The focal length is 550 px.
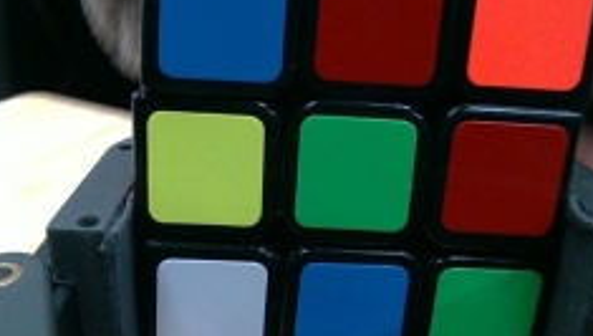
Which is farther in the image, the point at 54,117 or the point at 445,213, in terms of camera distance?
the point at 54,117

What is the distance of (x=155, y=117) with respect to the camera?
78 millimetres

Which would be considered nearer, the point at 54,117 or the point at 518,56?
the point at 518,56

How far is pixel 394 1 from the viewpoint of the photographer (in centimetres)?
7.5

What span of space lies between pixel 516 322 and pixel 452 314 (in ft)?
0.03

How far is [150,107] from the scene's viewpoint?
0.08m

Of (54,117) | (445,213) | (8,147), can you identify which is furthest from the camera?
(54,117)

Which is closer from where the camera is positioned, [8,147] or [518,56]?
[518,56]

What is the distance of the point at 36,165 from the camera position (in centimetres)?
48.0

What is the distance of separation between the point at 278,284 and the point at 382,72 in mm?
36

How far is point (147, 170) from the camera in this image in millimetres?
81

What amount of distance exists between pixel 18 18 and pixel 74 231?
1528 mm

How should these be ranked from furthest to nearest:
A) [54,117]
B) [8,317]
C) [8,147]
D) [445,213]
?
[54,117], [8,147], [445,213], [8,317]

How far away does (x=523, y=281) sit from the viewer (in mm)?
86

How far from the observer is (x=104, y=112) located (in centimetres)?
62.1

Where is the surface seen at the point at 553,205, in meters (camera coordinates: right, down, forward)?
(0.038, 0.006, 0.083)

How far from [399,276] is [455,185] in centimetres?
1.6

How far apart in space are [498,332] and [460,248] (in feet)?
0.05

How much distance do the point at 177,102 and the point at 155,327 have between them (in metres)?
0.04

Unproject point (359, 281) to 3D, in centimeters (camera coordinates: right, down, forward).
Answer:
(1.0, 1.8, 8.5)

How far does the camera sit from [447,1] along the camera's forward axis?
75 mm

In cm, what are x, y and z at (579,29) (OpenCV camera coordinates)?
(3.9, -1.9, 7.7)

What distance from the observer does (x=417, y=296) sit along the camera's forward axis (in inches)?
3.39
